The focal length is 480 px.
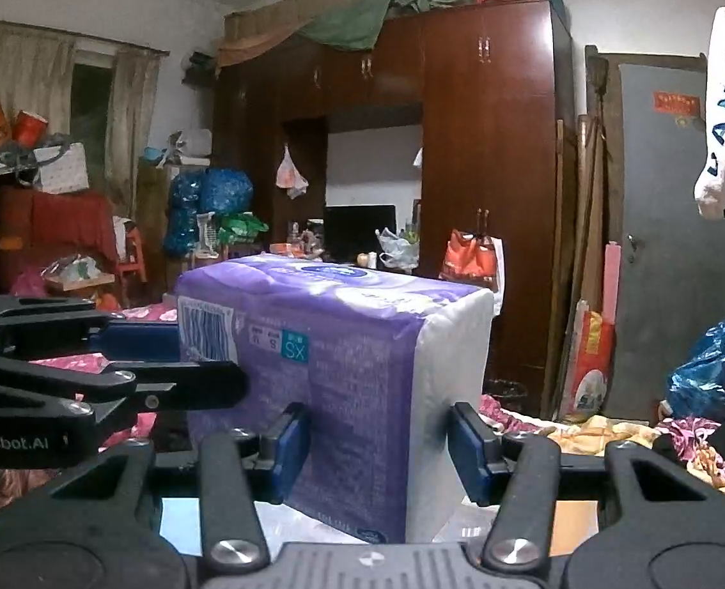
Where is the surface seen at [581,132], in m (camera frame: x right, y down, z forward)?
(1.238, -0.927, 2.398)

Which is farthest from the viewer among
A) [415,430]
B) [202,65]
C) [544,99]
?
[202,65]

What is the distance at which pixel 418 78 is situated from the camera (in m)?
2.511

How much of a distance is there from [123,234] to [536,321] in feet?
9.502

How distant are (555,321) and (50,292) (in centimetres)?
289.1

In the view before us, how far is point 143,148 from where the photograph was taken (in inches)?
134.74

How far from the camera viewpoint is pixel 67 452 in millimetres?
115

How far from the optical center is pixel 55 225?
8.321 ft

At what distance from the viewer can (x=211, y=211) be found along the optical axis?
3103 millimetres

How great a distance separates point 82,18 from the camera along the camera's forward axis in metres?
2.777

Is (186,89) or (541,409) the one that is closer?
(541,409)

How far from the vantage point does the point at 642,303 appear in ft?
7.375

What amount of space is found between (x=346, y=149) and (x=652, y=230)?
2186 mm

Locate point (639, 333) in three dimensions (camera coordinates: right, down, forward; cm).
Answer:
(149.3, 20.8, 226.6)

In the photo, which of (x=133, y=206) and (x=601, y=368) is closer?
(x=601, y=368)

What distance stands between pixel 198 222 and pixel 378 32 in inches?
67.95

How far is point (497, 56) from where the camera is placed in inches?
87.98

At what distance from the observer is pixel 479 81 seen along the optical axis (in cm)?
231.5

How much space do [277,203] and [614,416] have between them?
256.2cm

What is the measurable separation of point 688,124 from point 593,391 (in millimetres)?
1550

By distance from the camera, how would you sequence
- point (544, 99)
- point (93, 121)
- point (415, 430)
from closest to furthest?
point (415, 430)
point (544, 99)
point (93, 121)

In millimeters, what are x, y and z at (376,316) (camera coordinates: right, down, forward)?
(4, 6, 127)

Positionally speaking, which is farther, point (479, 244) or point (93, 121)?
point (93, 121)
